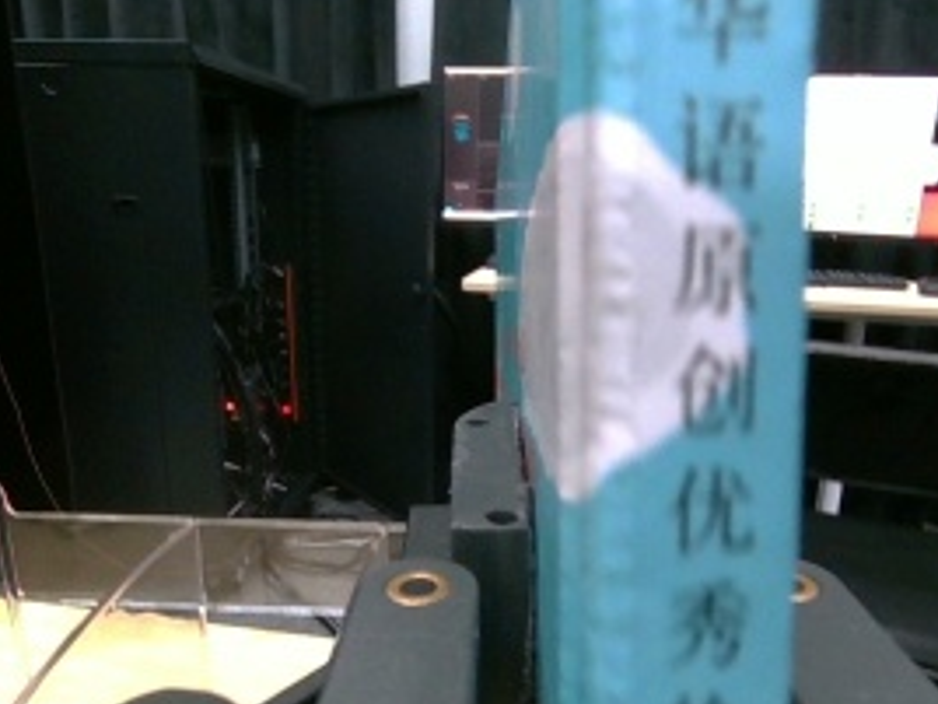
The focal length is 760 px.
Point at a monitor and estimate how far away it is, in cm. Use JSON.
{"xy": [904, 127], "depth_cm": 170.2}
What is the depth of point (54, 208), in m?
1.476
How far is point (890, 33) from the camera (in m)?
1.769
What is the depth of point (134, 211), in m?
1.486
